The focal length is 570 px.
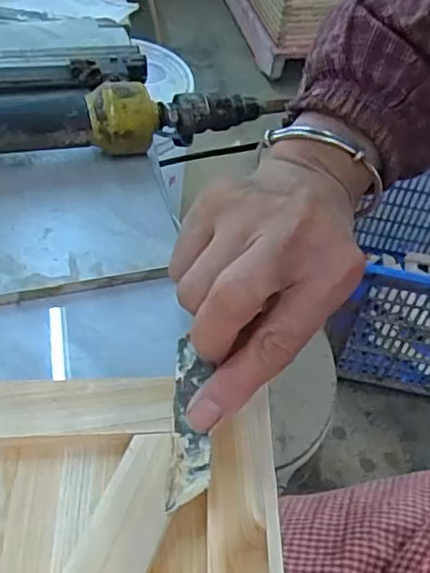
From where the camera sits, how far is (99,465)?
230mm

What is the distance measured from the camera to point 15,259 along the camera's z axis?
306 millimetres

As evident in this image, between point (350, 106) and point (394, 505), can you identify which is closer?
point (350, 106)

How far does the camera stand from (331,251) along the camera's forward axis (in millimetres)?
218

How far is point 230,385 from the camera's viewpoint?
215mm

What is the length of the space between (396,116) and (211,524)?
20.0cm

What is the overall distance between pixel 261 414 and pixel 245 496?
38 mm

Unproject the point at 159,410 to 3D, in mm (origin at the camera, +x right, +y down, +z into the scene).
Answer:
(-24, 53, 239)

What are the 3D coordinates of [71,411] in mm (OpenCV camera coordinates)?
(-60, 53, 236)

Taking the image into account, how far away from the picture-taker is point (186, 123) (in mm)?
367

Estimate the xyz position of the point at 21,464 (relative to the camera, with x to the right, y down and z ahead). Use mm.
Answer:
(-79, 73, 228)

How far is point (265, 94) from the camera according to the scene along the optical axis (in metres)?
1.826

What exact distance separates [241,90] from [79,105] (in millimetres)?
1593

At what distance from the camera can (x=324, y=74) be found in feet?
0.916

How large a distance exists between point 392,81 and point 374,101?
0.037 feet

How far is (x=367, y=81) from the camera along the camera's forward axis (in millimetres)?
265

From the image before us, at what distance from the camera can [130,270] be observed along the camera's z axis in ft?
1.006

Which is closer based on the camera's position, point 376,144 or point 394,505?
point 376,144

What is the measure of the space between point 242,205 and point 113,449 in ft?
0.376

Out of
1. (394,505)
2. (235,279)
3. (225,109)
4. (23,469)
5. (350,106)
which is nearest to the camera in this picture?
(235,279)

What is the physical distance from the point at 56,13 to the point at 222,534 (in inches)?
18.33

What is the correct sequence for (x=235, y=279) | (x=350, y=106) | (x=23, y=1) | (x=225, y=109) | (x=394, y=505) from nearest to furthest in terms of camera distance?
(x=235, y=279) < (x=350, y=106) < (x=394, y=505) < (x=225, y=109) < (x=23, y=1)
